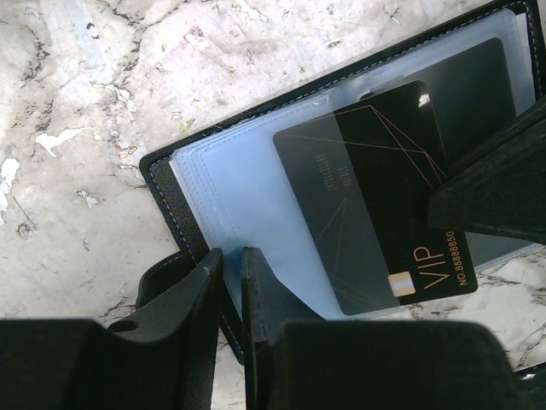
**Question:** Horizontally in the image, which side of the thin credit card at (361, 155) is the gripper on?
**Answer:** left

**Question:** Considering only the image's vertical axis, to reach the black wallet at (165, 273), which way does the thin credit card at (361, 155) need to move?
**Answer:** down

**Question:** Left or right: which way does the black wallet at (165, 273) travel to reach the thin credit card at (361, 155) in this shot?
**Answer:** right

